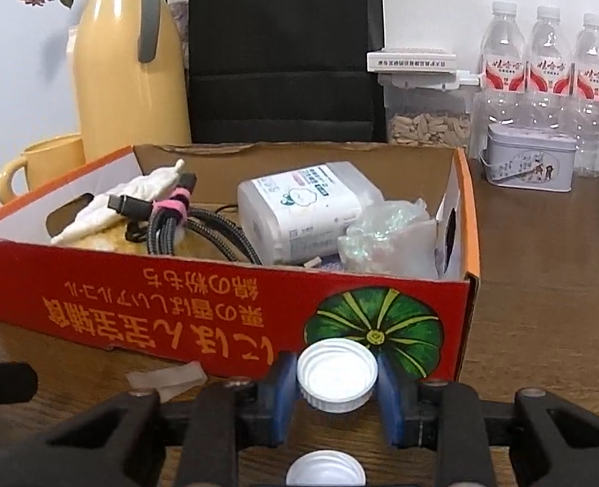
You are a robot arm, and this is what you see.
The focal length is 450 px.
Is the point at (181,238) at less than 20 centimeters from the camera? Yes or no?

No

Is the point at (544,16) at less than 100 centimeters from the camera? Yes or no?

Yes

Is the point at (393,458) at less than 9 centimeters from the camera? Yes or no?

No

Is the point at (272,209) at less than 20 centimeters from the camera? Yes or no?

No

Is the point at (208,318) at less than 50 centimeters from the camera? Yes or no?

Yes

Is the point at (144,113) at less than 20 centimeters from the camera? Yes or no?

No

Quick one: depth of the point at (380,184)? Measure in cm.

Approx. 38.5 centimeters

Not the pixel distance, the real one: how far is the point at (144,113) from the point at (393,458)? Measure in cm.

Approx. 44.2 centimeters

